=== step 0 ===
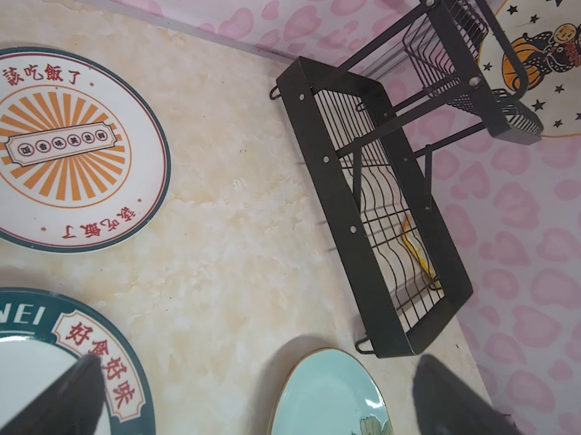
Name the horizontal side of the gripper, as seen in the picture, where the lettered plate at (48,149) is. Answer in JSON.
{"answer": "left"}

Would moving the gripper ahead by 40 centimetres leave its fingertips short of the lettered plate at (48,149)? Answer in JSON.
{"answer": false}

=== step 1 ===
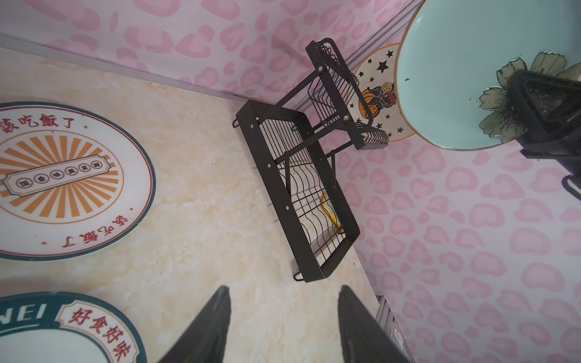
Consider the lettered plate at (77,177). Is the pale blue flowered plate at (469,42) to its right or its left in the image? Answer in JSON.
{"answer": "right"}

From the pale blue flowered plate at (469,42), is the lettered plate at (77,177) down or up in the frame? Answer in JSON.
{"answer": "down"}

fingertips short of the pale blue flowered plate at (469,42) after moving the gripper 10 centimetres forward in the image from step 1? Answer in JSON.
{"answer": true}

